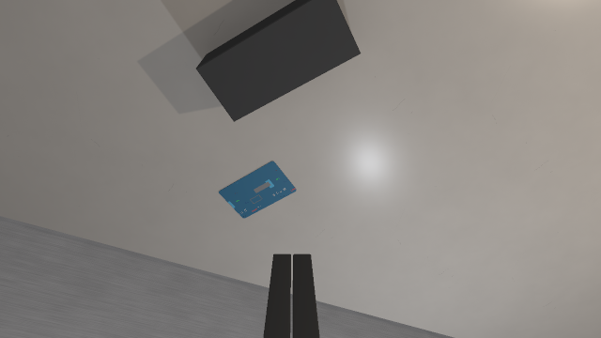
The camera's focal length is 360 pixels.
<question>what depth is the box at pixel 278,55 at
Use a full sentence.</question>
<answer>Looking through the camera, the box at pixel 278,55 is about 32.3 centimetres away.</answer>
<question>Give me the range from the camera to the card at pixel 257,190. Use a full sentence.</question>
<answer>From where the picture was taken, the card at pixel 257,190 is about 46.2 centimetres away.</answer>
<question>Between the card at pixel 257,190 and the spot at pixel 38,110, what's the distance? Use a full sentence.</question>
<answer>The distance of the card at pixel 257,190 from the spot at pixel 38,110 is about 25.9 centimetres.</answer>
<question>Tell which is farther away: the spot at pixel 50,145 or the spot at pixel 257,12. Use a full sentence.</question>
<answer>Seen from the camera, of the spot at pixel 50,145 and the spot at pixel 257,12 the further one is the spot at pixel 50,145.</answer>
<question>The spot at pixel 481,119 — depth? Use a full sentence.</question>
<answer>The spot at pixel 481,119 sits 41.5 centimetres from the camera.</answer>
